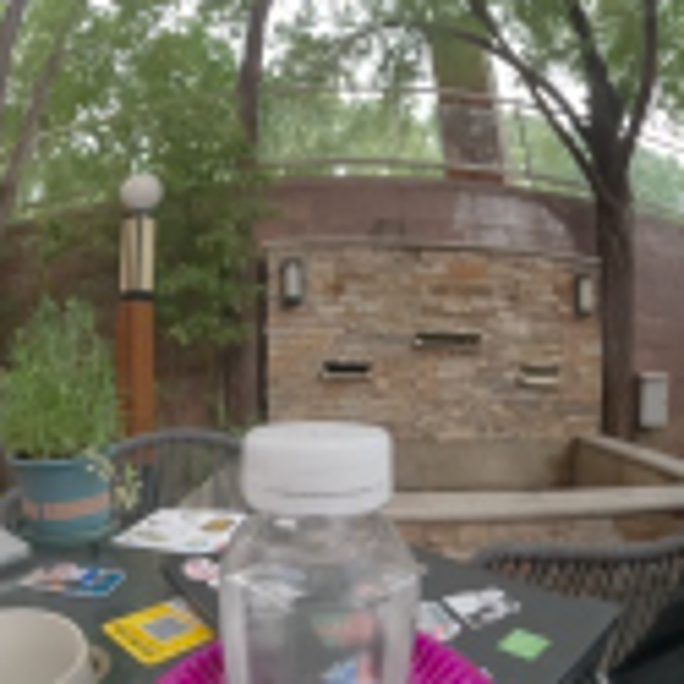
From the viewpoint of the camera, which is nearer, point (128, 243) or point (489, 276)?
point (128, 243)

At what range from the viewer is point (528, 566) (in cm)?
79.4

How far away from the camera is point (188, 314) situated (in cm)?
289.0

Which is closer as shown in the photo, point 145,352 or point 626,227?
point 145,352

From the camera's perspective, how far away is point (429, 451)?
341.2 cm

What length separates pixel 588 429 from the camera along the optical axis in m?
3.430

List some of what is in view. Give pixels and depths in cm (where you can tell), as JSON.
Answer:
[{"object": "leafy green plant", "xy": [57, 385], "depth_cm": 59.1}, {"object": "green flat packet", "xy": [522, 648]}, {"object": "stone-faced outdoor fireplace wall", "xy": [429, 331], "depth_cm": 349.3}]

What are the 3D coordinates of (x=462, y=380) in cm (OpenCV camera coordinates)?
(89.0, 25.9, 346.4)

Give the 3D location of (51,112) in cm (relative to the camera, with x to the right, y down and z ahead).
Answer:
(-224.8, -204.3, 300.4)

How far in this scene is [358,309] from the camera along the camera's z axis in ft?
11.495

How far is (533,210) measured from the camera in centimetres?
360.6

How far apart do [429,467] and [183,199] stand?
8.468ft

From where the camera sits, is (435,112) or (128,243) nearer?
(128,243)

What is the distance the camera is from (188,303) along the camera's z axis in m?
2.892

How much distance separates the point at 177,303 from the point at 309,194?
138.7 centimetres

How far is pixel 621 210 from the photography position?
337.7cm

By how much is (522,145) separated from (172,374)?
3.412 m

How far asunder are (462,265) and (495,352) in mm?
699
